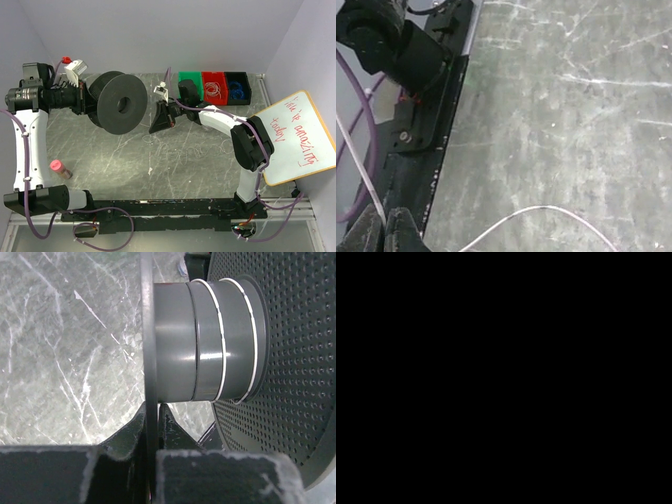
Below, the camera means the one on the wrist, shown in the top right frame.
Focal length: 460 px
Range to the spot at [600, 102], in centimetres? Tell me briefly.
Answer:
In camera coordinates, the spot at [600, 102] has a depth of 38.6 centimetres.
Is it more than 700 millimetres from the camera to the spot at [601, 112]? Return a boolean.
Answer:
False
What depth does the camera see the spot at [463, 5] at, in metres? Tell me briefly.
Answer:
In camera coordinates, the spot at [463, 5] has a depth of 0.556 metres.
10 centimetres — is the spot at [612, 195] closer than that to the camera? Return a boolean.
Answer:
False
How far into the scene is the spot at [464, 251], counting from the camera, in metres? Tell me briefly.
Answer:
The depth of the spot at [464, 251] is 0.386 metres.
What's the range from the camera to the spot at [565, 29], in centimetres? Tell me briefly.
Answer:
Along the camera's viewing axis, the spot at [565, 29] is 45.1 centimetres out.
